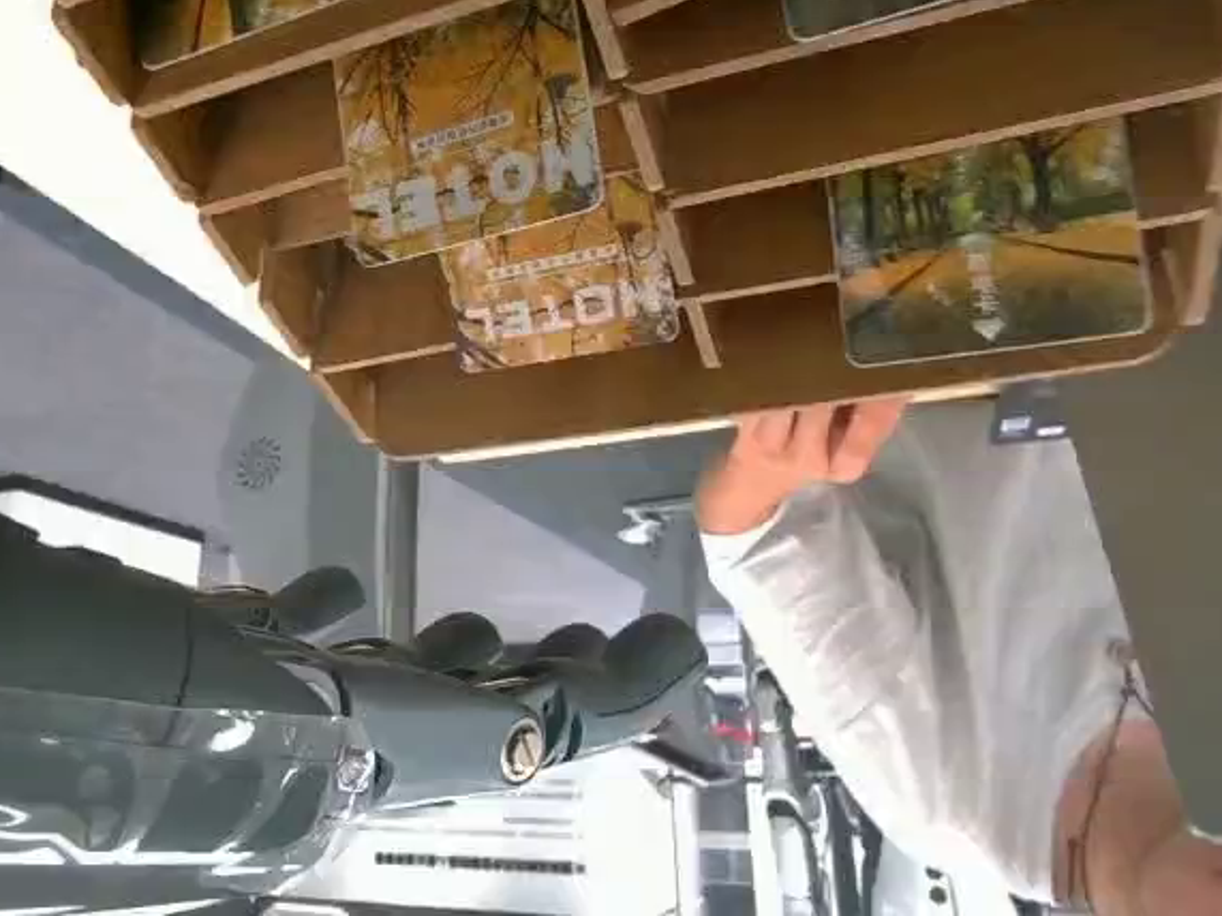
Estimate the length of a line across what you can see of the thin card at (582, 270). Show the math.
Actual size ≈ 5.2 cm
Edge pixels: (451, 297), (663, 254)
Size in pixels = √((663 − 451)² + (297 − 254)²) = 216 px
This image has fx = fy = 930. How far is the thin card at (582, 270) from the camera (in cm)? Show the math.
Depth = focal length × actual size ÷ size in pixels = 930 × 5.2 ÷ 216 = 22.4 cm
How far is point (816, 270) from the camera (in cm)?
19.9
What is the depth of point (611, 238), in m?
0.211
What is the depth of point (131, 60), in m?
0.199
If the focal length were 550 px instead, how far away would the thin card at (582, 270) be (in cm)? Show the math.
Depth = focal length × actual size ÷ size in pixels = 550 × 5.2 ÷ 216 = 13.2 cm
